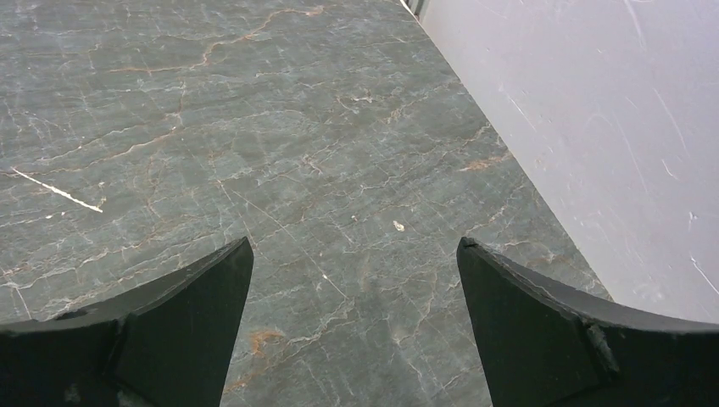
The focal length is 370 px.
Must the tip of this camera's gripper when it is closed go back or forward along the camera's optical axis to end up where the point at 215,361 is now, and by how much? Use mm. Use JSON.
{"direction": "back", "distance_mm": 37}

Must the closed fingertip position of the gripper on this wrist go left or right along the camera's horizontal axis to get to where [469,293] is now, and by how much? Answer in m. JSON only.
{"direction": "right", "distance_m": 0.043}

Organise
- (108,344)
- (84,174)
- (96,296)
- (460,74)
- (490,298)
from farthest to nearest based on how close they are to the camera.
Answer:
1. (460,74)
2. (84,174)
3. (96,296)
4. (490,298)
5. (108,344)

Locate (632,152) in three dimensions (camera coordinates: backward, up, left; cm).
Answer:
(-29.4, 4.3, -22.3)

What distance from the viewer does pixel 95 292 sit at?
20.4 centimetres

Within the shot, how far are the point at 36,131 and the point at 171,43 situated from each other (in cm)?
14.9

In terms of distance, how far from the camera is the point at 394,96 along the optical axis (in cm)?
37.7

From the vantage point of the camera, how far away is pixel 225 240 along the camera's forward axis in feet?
0.786

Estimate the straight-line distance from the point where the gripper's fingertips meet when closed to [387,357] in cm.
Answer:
10.1

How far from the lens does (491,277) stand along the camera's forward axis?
11.3 centimetres

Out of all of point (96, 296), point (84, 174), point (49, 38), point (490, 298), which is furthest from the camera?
point (49, 38)

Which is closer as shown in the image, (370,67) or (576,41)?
(576,41)

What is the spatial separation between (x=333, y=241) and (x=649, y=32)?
0.285 m

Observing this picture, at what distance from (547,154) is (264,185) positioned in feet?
0.904

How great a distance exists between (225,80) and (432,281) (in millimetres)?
254

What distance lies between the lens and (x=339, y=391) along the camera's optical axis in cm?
19.9

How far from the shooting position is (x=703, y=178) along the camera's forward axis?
253 mm

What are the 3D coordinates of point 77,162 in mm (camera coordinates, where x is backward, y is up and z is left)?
(-252, 29, 194)

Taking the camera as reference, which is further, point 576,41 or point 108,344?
point 576,41

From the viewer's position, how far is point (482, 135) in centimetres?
36.9

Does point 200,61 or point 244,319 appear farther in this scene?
point 200,61

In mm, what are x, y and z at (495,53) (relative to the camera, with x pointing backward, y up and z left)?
(-423, 175, -160)

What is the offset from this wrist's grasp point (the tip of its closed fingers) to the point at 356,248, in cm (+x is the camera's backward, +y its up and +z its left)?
(-10.8, -1.4, -0.1)

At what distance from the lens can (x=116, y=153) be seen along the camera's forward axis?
0.263m

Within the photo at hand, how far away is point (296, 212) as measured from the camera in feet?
0.869

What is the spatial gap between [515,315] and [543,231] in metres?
0.239

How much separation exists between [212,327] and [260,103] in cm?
25.7
